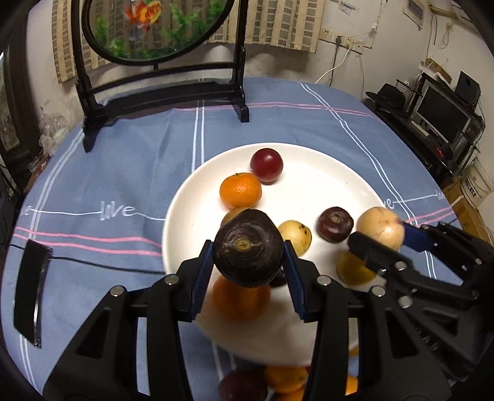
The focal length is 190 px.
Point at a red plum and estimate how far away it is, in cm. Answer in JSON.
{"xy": [266, 165], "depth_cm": 21.8}
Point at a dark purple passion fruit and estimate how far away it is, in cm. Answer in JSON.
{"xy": [247, 247], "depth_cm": 10.5}
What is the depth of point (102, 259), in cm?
16.0
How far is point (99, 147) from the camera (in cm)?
28.2
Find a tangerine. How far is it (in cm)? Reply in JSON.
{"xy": [240, 190], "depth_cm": 18.6}
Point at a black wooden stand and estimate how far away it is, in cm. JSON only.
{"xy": [160, 89], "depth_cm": 32.2}
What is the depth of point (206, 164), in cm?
21.6
